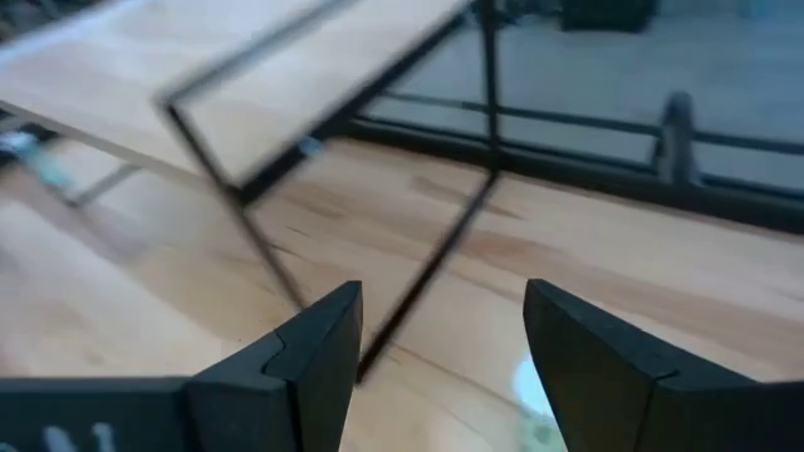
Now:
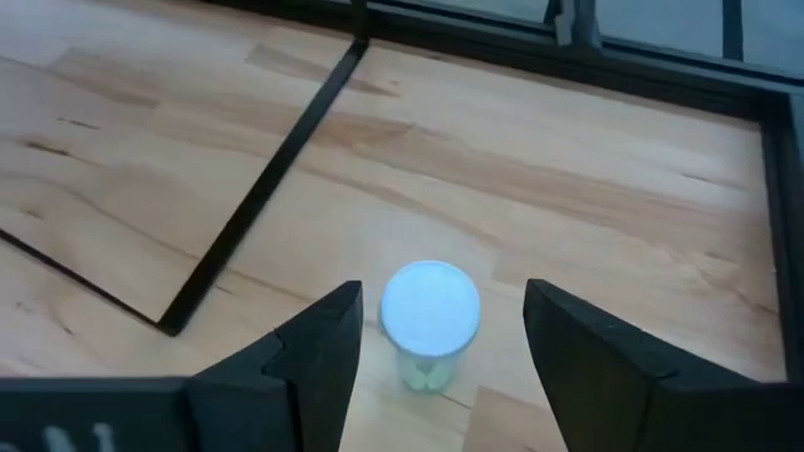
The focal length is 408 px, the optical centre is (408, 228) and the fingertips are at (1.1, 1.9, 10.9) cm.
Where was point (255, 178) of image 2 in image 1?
[410, 276]
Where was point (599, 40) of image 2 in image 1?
[699, 177]
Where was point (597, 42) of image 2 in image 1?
[696, 178]
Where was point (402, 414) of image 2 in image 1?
out of view
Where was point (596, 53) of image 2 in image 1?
[695, 187]
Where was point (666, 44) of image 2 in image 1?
[766, 179]
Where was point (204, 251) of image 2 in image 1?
[380, 330]
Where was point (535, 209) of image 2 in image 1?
[638, 317]
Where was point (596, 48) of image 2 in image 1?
[694, 183]
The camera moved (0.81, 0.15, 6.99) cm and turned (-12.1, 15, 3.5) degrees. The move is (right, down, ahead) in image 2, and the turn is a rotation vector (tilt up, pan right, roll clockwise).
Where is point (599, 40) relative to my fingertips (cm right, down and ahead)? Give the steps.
Same point in image 1: (699, 177)
Lens distortion: small
Corrected for the turn = (699, 177) rotated by (12.1, -15, -3.5) degrees = (565, 85)
Disparity in y = 85 − 40 = 45 px
Pixels from centre = 85 − 228 = -143 px
Depth = (focal length × move down − pixels from centre × move ahead) / disparity = (408 × 0.15 − (-143) × 6.99) / 45 = (61.2 − (-999.57)) / 45 = 1060.77 / 45 = 23.6 cm
Right of the camera ≈ 11.2 cm
Down from the camera ≈ -11.0 cm
Offset = (right, down, depth) − fingertips = (11.2, -11.0, 23.6) − (1.1, 1.9, 10.9) = (10.1, -12.9, 12.7) cm
Would the fingertips close on that exact spot? no
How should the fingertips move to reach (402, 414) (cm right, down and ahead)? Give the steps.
Same point in image 1: out of view, so can't triangulate
Depth by eye ≈ 14.9 cm
Right of the camera = (x − centre x) × depth / focal length = (402 − 408) × 14.9 / 408 = -0.2 cm
Down from the camera = (y − centre y) × depth / focal length = (414 − 228) × 14.9 / 408 = 6.8 cm
Offset = (right, down, depth) − fingertips = (-0.2, 6.8, 14.9) − (1.1, 1.9, 10.9) = (-1.3, 4.9, 4.0) cm
Would the fingertips close on that exact spot? no
